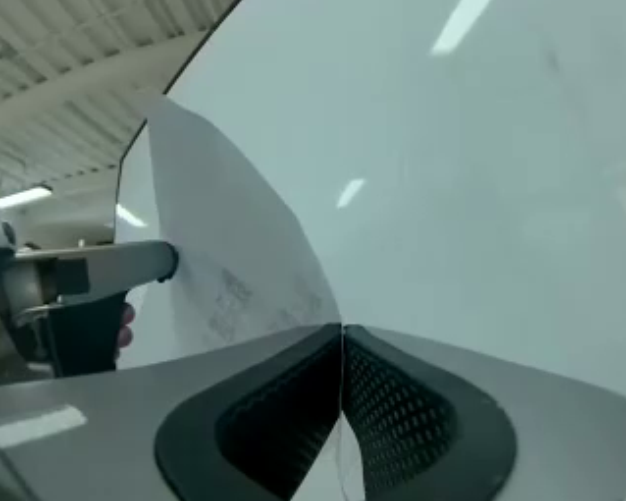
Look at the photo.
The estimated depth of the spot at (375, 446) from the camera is 98 mm.
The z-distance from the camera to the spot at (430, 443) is 70 mm.
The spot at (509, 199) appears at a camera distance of 145 mm.
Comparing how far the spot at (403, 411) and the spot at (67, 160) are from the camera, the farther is the spot at (67, 160).
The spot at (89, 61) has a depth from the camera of 1383 mm.
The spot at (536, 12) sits 117 mm from the camera.
